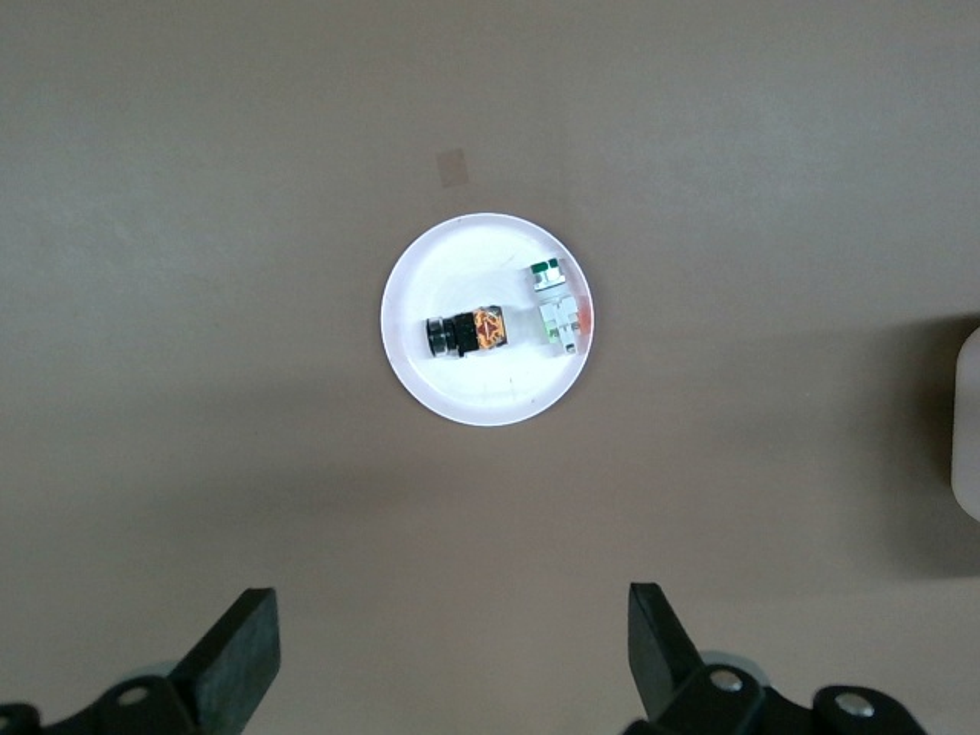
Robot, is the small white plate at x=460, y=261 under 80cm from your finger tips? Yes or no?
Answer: yes
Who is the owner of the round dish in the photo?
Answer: The owner of the dish cannot be determined from the photo.
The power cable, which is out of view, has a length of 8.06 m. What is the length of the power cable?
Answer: The power cable is 8.06 m long.
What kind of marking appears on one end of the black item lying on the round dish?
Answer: An orange and dark pattern
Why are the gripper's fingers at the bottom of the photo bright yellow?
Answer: They are black, not yellow.
